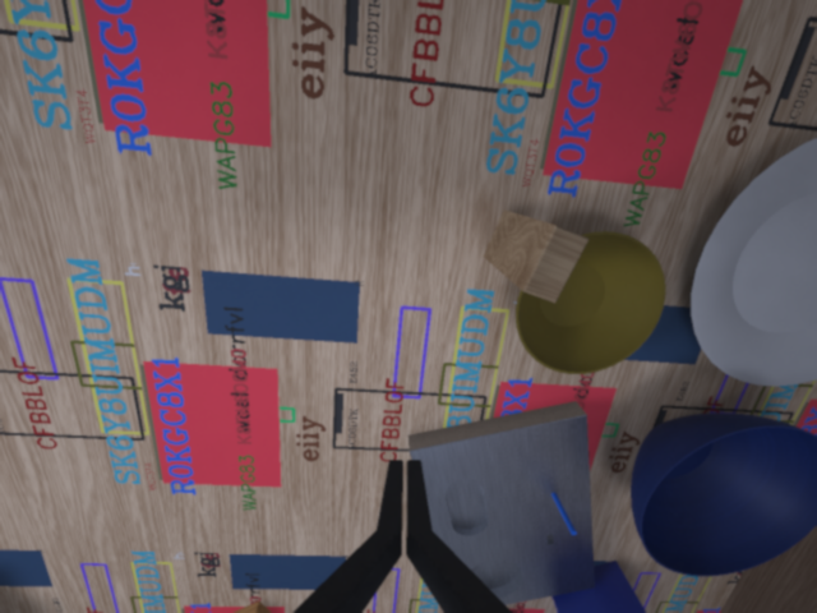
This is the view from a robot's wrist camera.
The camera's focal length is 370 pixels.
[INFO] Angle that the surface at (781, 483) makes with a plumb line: 29°
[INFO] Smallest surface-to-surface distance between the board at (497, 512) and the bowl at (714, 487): 28mm
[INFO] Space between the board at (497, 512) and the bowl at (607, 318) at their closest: 45mm
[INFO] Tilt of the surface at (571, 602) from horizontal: 90°
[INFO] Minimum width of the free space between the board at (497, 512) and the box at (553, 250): 122mm
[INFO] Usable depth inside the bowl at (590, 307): 24mm
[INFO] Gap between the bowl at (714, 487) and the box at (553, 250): 152mm
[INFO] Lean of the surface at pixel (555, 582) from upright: 90°
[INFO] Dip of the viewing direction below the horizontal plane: 70°
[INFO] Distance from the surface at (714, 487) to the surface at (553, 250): 290mm
